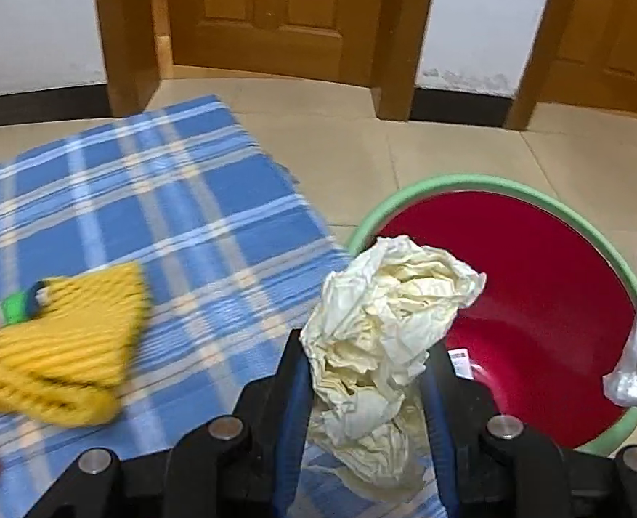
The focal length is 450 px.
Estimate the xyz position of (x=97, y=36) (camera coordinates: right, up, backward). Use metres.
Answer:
(-0.698, 0.654, -1.124)

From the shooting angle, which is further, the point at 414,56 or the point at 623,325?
the point at 414,56

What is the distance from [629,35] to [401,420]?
77.43 inches

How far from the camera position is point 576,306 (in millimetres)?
357

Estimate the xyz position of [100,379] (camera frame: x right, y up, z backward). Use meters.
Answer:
(-0.100, -0.055, -0.182)

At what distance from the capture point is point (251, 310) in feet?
0.815

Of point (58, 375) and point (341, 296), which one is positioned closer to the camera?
point (341, 296)

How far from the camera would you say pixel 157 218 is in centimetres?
29.3

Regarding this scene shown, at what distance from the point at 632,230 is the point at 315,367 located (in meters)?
1.392

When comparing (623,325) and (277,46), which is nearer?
(623,325)

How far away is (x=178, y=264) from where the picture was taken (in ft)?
0.880

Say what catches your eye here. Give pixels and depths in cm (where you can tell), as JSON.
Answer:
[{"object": "blue checked tablecloth", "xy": [203, 213], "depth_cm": 29.8}, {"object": "crumpled cream paper wad", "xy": [385, 323], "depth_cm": 10.6}, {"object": "yellow foam net", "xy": [65, 344]}]

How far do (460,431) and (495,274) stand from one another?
37.2 centimetres

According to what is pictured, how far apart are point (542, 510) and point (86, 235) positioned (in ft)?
0.991

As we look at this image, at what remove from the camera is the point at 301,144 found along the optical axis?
128.1cm

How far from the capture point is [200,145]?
13.75 inches

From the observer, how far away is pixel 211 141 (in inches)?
13.98

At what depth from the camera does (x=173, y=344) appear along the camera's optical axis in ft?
0.759
